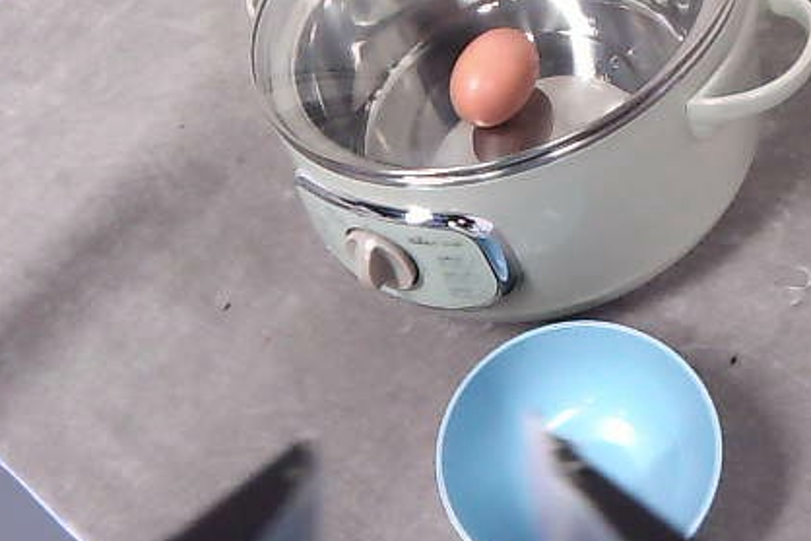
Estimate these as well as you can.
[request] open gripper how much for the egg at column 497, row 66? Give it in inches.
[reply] 2.1 in.
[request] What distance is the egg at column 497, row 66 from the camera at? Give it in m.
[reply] 0.454 m.
